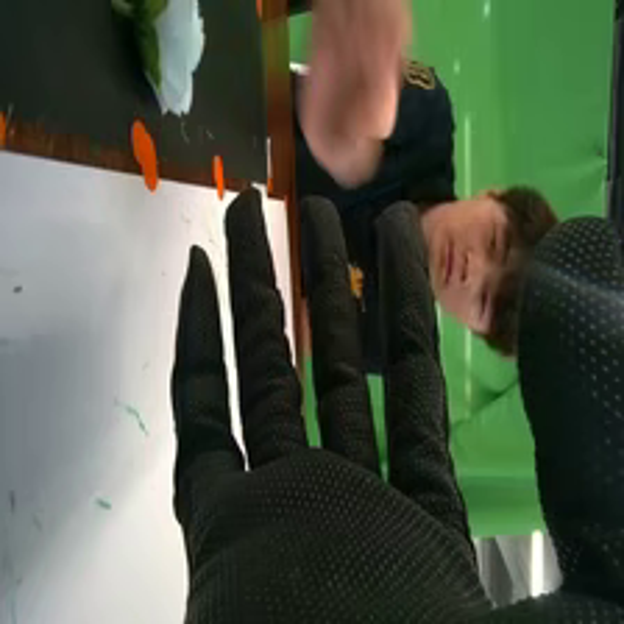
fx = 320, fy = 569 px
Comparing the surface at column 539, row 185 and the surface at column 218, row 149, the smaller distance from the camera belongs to the surface at column 218, row 149.
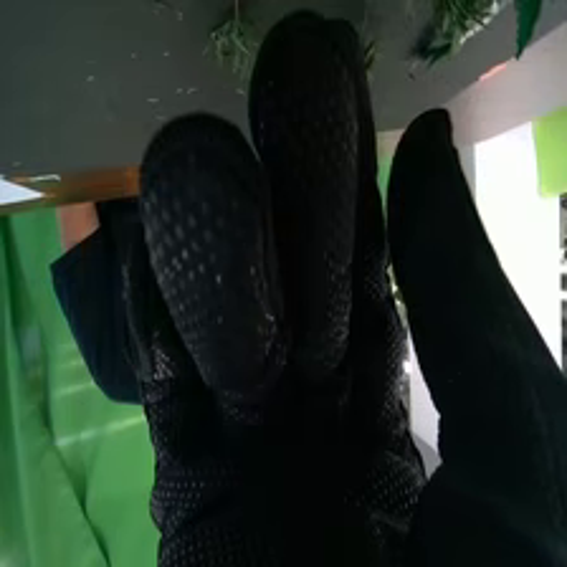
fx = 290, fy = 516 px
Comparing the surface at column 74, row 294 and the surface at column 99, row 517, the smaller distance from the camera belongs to the surface at column 74, row 294.
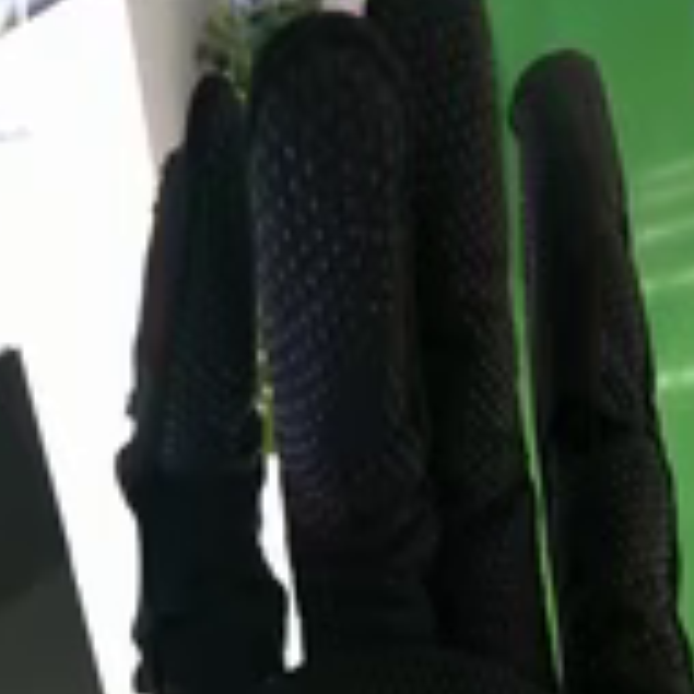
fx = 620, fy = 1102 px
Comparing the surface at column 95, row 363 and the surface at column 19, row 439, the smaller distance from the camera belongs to the surface at column 19, row 439.
